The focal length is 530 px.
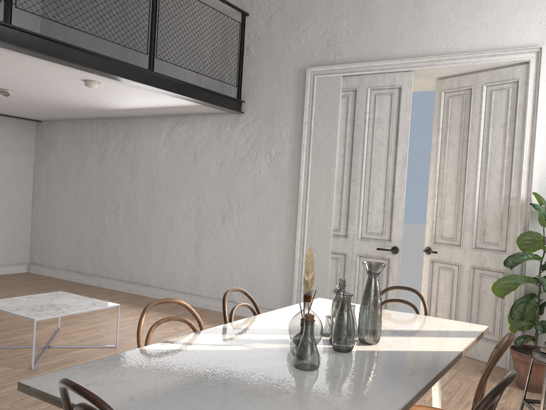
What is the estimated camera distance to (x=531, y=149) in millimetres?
4732

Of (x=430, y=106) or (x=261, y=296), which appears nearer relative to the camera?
(x=261, y=296)

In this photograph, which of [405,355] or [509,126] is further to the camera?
[509,126]

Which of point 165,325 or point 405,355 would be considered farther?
point 165,325

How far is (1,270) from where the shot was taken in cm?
825

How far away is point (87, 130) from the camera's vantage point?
7.97 metres

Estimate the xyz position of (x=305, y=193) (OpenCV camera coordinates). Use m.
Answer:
(0.37, -0.12, 5.96)

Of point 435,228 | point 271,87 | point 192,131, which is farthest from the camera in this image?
point 192,131

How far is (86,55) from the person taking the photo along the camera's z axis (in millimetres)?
4523

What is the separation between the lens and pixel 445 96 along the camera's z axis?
18.2 feet

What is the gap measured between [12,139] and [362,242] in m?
5.90

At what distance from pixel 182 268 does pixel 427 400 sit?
3.85m

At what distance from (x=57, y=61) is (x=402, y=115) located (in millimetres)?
3276

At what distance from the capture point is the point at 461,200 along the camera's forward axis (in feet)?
17.5

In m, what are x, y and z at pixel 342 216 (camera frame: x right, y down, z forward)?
(0.75, 0.12, 5.75)

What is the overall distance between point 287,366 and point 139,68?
12.2 ft

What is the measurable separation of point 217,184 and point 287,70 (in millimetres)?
1639

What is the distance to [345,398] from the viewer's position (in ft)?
5.82

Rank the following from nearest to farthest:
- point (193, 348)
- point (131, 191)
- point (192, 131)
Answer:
point (193, 348) < point (192, 131) < point (131, 191)

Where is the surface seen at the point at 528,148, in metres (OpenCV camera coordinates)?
(2.30, -0.51, 4.76)

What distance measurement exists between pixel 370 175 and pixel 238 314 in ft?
7.64

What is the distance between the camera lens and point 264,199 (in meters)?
6.26

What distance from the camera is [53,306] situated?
458cm
